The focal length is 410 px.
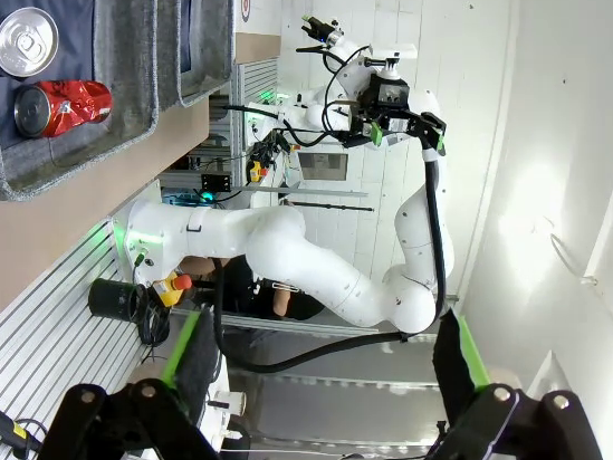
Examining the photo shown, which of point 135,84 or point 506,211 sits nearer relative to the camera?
point 135,84

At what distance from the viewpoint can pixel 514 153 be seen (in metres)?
3.238

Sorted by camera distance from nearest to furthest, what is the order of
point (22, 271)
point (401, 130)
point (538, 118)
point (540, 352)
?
1. point (22, 271)
2. point (401, 130)
3. point (540, 352)
4. point (538, 118)

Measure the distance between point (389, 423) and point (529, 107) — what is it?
9.245 feet

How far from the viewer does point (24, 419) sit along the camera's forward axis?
0.497 m

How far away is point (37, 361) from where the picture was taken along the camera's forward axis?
1.823ft

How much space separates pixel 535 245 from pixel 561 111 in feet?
3.395

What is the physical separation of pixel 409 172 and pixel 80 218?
3687mm

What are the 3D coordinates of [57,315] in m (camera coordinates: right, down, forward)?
(-0.447, 0.156, 0.622)

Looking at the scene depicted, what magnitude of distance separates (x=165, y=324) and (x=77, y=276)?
0.410 m

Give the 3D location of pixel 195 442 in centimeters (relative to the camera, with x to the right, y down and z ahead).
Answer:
(-2.6, 5.0, 8.3)

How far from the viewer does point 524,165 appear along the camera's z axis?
10.002 feet

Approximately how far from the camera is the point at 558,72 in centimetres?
240.2

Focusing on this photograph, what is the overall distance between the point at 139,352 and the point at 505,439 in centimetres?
102.8

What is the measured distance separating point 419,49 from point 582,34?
158.2 cm

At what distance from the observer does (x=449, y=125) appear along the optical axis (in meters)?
3.597

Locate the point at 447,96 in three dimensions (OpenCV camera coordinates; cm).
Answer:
(131.3, -123.8, 348.2)

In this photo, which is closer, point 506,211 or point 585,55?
point 585,55

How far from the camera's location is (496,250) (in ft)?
11.556

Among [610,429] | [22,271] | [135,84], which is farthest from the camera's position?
[610,429]

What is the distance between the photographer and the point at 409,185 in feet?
12.936

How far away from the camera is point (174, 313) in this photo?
117.4 centimetres
